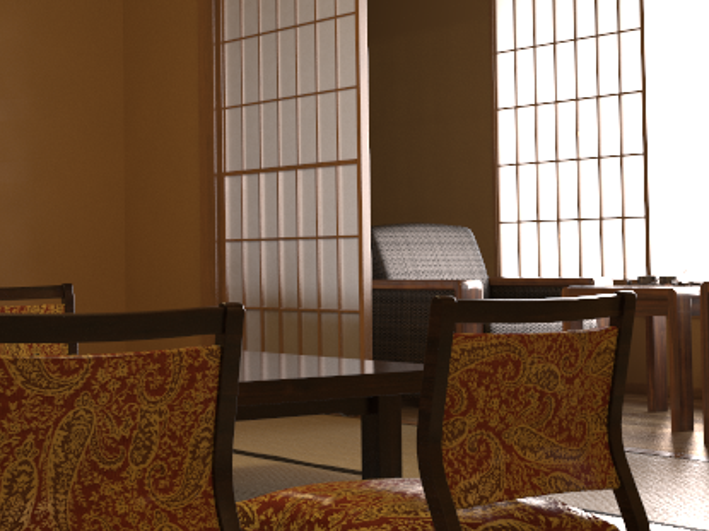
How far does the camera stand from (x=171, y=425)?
2250 mm

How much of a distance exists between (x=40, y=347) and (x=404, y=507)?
214 cm

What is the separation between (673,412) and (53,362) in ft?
12.2

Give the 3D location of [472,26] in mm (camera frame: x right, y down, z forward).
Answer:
(604, -1235, 7865)

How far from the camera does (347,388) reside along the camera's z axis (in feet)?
11.0

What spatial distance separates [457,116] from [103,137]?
1893 mm

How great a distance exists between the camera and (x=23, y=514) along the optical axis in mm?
2120

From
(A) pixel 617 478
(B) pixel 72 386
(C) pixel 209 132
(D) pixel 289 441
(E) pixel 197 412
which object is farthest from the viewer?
(C) pixel 209 132

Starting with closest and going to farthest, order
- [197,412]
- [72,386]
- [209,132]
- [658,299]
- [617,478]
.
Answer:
1. [72,386]
2. [197,412]
3. [617,478]
4. [658,299]
5. [209,132]

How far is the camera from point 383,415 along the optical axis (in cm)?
356

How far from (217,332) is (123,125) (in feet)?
17.0

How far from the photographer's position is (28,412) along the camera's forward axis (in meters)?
2.11

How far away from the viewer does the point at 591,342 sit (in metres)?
2.80

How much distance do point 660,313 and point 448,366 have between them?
3.09m

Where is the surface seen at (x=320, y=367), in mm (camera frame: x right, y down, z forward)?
(-82, 240, 3585)

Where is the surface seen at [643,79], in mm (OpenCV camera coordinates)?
(1301, -848, 7002)

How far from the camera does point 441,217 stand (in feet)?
26.5

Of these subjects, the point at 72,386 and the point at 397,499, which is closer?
the point at 72,386

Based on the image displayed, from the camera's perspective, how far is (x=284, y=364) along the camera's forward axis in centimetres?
371

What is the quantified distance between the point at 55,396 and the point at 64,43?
17.2 ft

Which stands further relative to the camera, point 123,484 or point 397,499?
point 397,499

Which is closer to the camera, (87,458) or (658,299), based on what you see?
(87,458)

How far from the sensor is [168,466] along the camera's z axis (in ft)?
7.41
